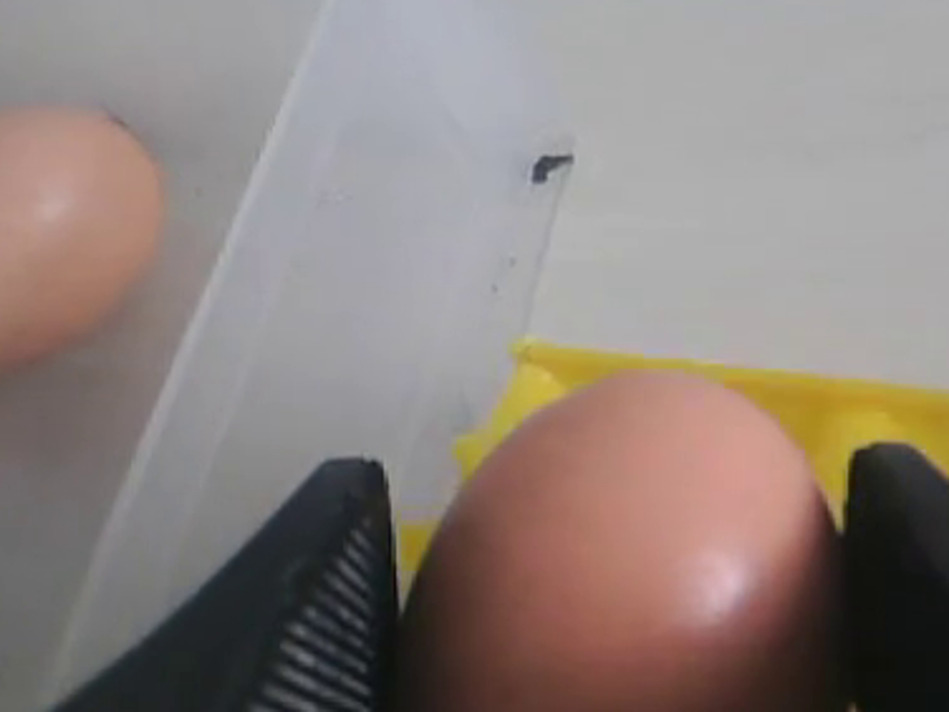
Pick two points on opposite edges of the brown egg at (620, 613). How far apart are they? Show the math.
True size ≈ 3.7 cm
Edge pixels: (405, 613), (839, 613)
Size in the image = 839 - 405 = 434 px
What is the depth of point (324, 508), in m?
0.104
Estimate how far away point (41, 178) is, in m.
0.204
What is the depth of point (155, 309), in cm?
24.2
